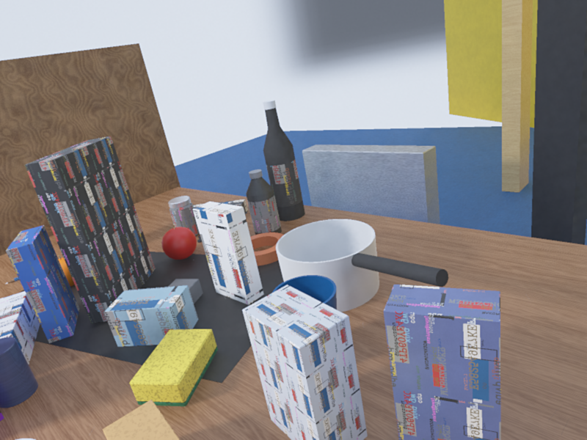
Guess how far the jar @ [183, 213] is from the lens. Use metres. Round it. Tell me briefly. Answer: Depth: 1.07 m.
Guess how far the point at [345, 174] is from the lens. Use metres. Round it. Tell me briefly. Answer: Depth: 2.35 m.
Guess how far the box @ [229, 251] is from the lens. Use metres. Round it. Tell me briefly. Answer: Depth: 0.72 m.
Guess how far the point at [552, 30] is from the lens. Use metres. Round it. Tell me briefly. Answer: Depth: 1.48 m.
Guess how far the point at [474, 313] is from the lens. Use metres. Round it. Tell me briefly. Answer: Depth: 0.34 m.
Guess how far the point at [257, 201] is from the lens. Use metres. Round it. Tell me briefly. Answer: Depth: 0.98 m.
Less than 0.2 m between the lens and the point at [260, 340]? Reply YES or NO. Answer: NO
